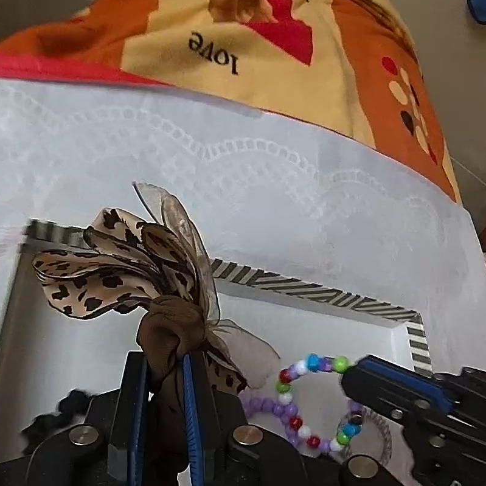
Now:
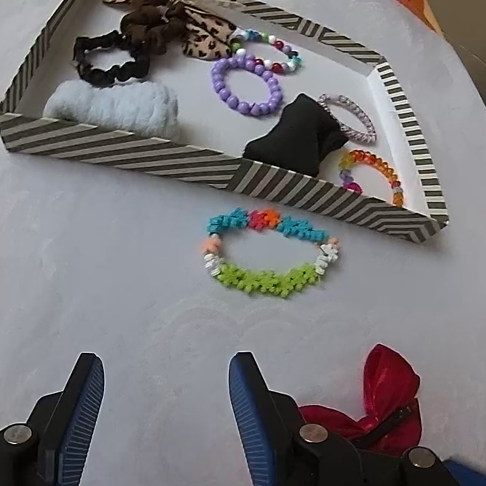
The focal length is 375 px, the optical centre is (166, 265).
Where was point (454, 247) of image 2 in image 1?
out of view
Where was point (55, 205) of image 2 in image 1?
out of view
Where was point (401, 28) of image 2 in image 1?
[431, 224]
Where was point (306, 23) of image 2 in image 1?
[344, 296]
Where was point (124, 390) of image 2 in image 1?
out of view
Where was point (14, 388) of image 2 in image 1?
out of view
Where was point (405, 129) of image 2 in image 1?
hidden
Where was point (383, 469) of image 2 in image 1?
on the gripper
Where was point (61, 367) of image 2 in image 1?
out of view
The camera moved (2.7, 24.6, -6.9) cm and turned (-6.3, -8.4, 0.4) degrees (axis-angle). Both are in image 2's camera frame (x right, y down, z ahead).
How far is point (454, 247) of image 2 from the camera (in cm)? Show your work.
Match in image 1: out of view, so can't triangulate
Depth ≈ 27.7 cm
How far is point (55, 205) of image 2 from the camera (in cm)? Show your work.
Match in image 1: out of view, so can't triangulate
Depth ≈ 21.1 cm
